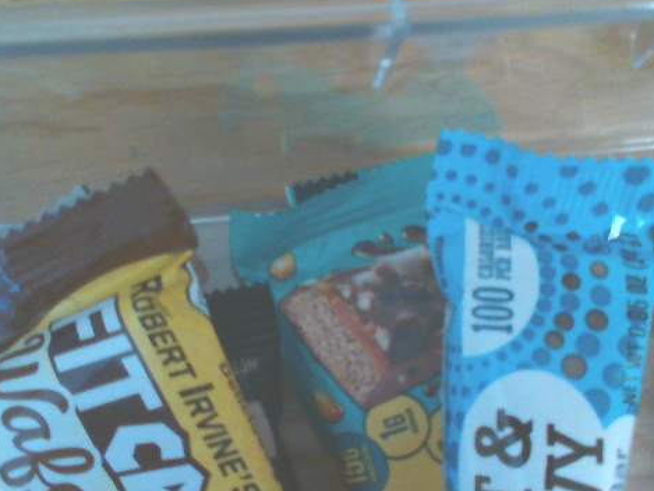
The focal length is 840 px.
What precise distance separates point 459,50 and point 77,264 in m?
0.100

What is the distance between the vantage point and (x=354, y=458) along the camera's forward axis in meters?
0.151

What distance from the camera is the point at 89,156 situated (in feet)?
0.573

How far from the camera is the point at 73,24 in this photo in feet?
0.576

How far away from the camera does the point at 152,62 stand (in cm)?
17.8

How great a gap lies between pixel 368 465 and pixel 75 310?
0.058m

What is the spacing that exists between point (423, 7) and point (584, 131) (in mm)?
45

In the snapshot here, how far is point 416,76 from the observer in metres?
0.186

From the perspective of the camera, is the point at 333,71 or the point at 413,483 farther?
the point at 333,71

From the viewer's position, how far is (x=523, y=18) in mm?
190

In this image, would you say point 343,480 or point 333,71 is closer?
point 343,480

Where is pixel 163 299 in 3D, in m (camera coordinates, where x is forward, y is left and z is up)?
(0.131, 0.025, -0.008)

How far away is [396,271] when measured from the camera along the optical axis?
0.149 m

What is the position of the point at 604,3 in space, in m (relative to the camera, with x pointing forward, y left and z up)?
(0.192, -0.062, 0.054)

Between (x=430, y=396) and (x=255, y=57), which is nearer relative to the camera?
(x=430, y=396)

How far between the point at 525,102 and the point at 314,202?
0.059 meters

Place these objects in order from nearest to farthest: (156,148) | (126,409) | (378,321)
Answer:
(126,409) < (378,321) < (156,148)

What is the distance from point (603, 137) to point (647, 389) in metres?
0.057

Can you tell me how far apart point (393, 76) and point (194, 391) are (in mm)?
89

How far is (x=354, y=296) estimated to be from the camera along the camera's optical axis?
150 millimetres

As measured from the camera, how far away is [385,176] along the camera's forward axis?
0.510ft

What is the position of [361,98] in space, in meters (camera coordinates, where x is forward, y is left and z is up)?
(0.184, -0.008, 0.032)

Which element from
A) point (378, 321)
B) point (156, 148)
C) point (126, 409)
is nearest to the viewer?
point (126, 409)
